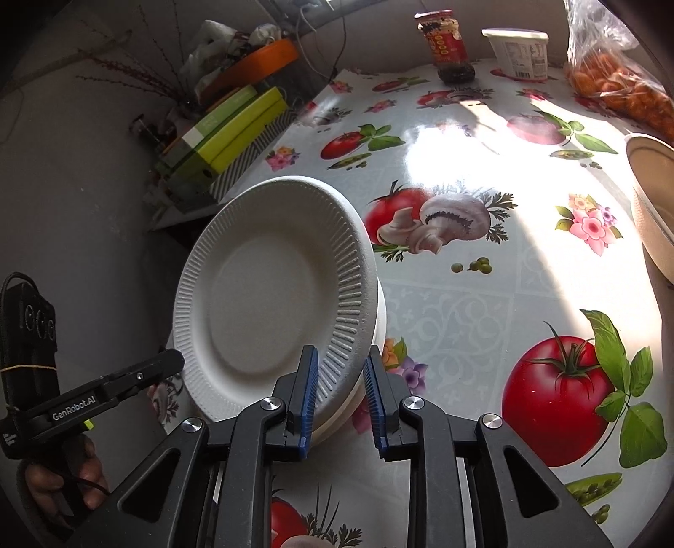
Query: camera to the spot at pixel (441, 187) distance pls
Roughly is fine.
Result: Estimated at 7 in.
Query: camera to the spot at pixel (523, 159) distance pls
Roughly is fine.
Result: Estimated at 6 in.
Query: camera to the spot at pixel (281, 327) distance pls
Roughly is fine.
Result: Estimated at 6 in.
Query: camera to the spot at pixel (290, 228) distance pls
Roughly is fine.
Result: Estimated at 6 in.
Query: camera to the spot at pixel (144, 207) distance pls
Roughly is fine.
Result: Estimated at 31 in.
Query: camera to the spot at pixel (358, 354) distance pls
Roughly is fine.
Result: Estimated at 4 in.
